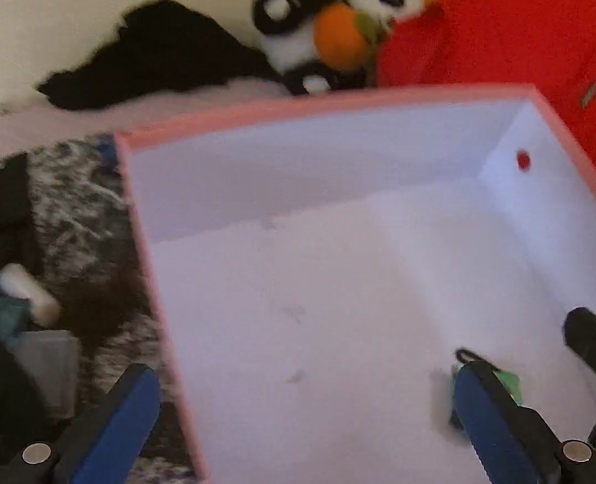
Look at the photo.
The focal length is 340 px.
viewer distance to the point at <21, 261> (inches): 10.0
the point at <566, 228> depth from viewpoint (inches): 10.6
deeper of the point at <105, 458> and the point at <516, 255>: point at <516, 255>
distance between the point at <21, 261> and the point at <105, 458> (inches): 11.1
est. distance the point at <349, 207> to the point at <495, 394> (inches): 11.0
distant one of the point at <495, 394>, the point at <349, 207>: point at <349, 207>
